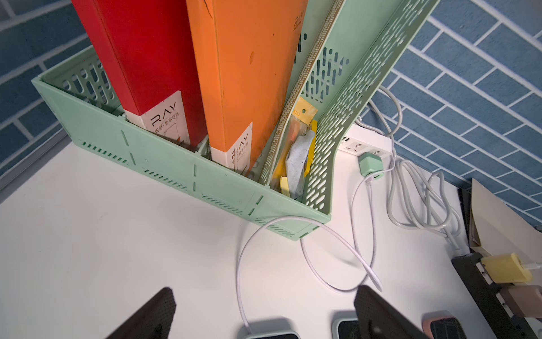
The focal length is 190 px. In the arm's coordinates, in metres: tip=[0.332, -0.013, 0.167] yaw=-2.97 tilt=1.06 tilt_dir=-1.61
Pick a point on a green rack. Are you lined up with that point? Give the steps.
Green rack: at (375, 28)
Spot straight below the gripper: (218, 299)
Offset right in the picture ~ 0.160 m
Offset up in the picture ~ 0.320 m
Picture right, in the arm's axes = (cos(yaw), sin(yaw)) = (cos(-2.97), sin(-2.97)) = (-0.985, -0.171)
Picture up, in the arm's axes = (-sin(yaw), cos(yaw)) = (0.171, -0.985)
Move = offset right * picture right + offset up * picture up = 0.160 * (-0.985, -0.171) + 0.320 * (0.171, -0.985) = (-0.103, -0.343) m
Target = tip + move = (0.332, -0.013) + (-0.103, -0.343) = (0.229, -0.356) m
Distance to move = sqrt((-0.103)**2 + (-0.343)**2) = 0.358 m
Lined up (within 0.02 m)? 0.358 >= 0.02, so no
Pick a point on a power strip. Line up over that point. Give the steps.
Power strip: at (362, 140)
Spot straight below the gripper: (218, 299)
Offset right in the picture ~ 0.247 m
Offset up in the picture ~ 0.262 m
Picture right, in the arm's axes = (cos(yaw), sin(yaw)) = (cos(-2.97), sin(-2.97)) = (-0.985, -0.171)
Picture up, in the arm's axes = (-sin(yaw), cos(yaw)) = (0.171, -0.985)
Move = offset right * picture right + offset up * picture up = 0.247 * (-0.985, -0.171) + 0.262 * (0.171, -0.985) = (-0.198, -0.300) m
Target = tip + move = (0.332, -0.013) + (-0.198, -0.300) = (0.134, -0.313) m
Distance to move = sqrt((-0.198)**2 + (-0.300)**2) = 0.359 m
Already lined up (within 0.02 m)? 0.359 >= 0.02, so no
